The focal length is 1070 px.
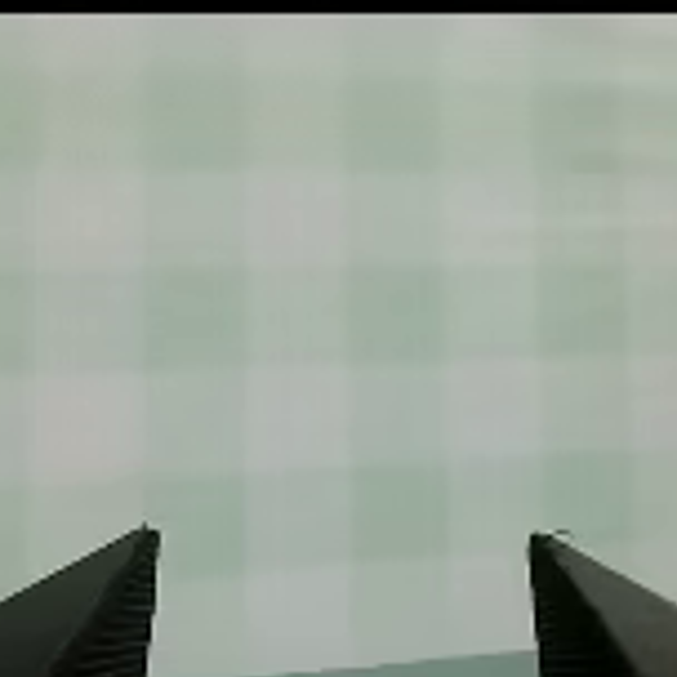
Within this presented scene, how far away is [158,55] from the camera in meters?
0.408

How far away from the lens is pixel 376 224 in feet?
1.362

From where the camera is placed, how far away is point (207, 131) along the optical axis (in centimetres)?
40.7

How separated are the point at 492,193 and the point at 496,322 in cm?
5.2

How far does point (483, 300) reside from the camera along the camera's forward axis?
418 millimetres

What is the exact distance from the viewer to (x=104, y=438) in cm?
38.4

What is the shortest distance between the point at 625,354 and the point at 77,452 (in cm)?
21.5

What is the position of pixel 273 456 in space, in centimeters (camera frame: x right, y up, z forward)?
(-2.4, -4.4, 39.4)

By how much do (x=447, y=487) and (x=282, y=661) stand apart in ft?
0.292

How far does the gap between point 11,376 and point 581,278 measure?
0.221 m

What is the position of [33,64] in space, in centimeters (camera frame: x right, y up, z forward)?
(-11.1, 10.0, 39.9)

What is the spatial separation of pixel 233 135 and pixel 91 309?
0.278 feet

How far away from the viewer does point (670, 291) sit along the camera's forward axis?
0.433 m

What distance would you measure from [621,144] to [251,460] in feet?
0.649

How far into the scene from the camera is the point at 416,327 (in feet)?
1.350

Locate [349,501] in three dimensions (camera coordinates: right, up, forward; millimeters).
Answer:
(4, -61, 396)

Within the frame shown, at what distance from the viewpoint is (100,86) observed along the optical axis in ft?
1.320

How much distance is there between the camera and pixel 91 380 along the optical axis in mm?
386
